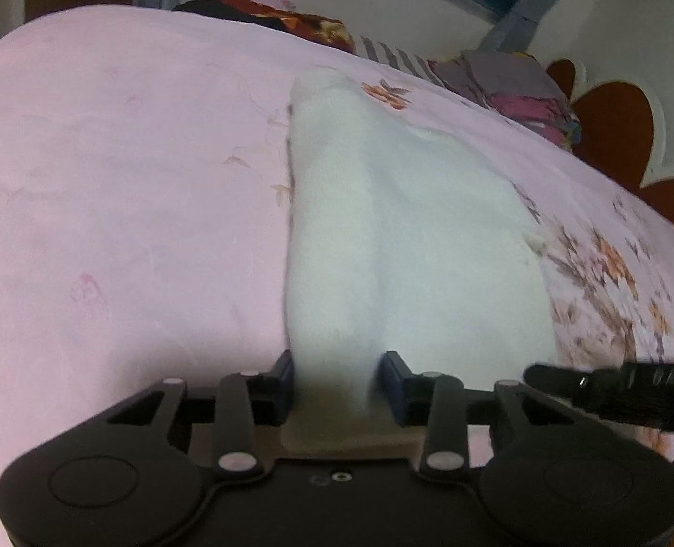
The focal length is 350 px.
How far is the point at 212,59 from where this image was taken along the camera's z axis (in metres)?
0.295

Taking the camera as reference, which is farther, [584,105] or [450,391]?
[584,105]

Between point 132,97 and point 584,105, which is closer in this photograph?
point 132,97

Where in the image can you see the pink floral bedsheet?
[114,170]

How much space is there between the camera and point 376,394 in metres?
0.138

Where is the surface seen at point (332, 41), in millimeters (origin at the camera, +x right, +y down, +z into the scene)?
(-18, -747, 952)

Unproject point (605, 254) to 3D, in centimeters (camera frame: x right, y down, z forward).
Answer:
(34.6, -2.5, 35.6)

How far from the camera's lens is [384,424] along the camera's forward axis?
137 millimetres

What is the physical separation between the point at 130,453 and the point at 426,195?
20.8 cm

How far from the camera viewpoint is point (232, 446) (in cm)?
6.5

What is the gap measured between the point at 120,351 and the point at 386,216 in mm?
145

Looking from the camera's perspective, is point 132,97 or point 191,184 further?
point 132,97

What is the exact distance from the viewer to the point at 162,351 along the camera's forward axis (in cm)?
13.7

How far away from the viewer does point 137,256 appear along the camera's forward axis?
157 millimetres

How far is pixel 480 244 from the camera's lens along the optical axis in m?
0.207

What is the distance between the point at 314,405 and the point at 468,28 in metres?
2.018

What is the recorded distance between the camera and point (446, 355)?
166mm

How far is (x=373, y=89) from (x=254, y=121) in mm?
174
